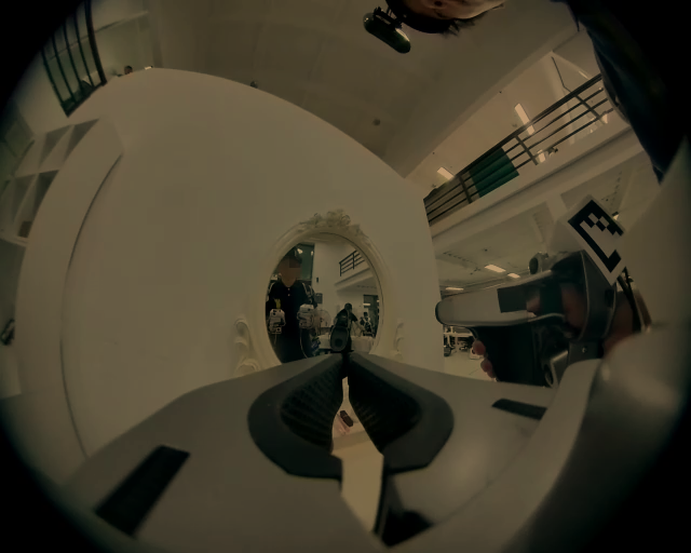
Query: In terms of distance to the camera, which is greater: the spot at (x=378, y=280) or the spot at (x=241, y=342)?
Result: The spot at (x=378, y=280).
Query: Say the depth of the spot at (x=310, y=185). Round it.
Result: Around 67 centimetres.
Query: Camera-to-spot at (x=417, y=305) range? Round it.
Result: Around 79 centimetres.
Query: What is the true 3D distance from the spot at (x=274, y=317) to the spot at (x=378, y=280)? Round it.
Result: Around 46 centimetres.
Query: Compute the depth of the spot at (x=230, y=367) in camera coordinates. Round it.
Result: Around 41 centimetres.
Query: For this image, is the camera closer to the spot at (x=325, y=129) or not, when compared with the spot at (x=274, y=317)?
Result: No.
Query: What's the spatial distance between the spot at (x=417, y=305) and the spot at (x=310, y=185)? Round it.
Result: Around 77 centimetres.
